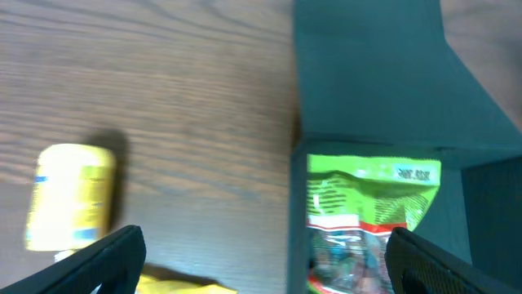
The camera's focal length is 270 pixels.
If the yellow plastic bottle at [68, 217] were picked up and set down at the green packet at [372, 193], which way would it have moved across the image: left or right?
=> Right.
Does pushing the gripper 20 cm ahead make its fingertips undershoot the green packet at [372, 193]? Answer yes or no.
=> No.
Along the gripper's pointing axis, does a displacement of 20 cm leave the fingertips short of the plane level with the yellow plastic bottle at [68, 217]? Answer yes or no.
=> No.
